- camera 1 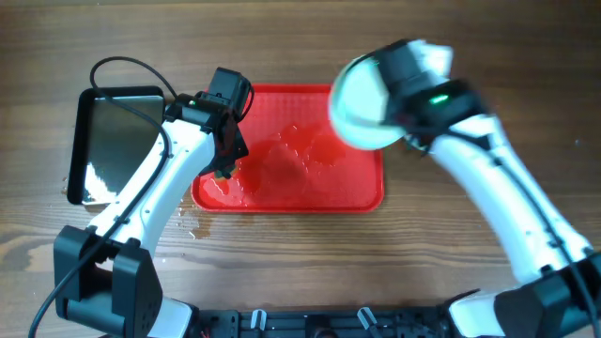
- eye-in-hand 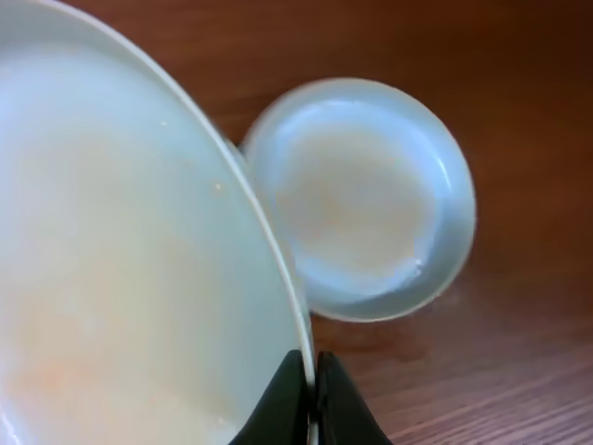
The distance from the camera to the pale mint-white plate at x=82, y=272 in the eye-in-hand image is 12 centimeters.
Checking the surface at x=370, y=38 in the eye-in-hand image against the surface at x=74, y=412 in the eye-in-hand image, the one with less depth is the surface at x=74, y=412 in the eye-in-hand image.
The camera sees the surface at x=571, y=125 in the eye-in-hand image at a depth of 35 centimeters.
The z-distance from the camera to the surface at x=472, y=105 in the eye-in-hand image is 34 centimeters.
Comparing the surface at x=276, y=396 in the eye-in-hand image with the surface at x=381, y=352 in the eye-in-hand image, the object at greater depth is the surface at x=381, y=352 in the eye-in-hand image.
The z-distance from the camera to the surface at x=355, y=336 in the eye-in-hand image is 30 centimeters.
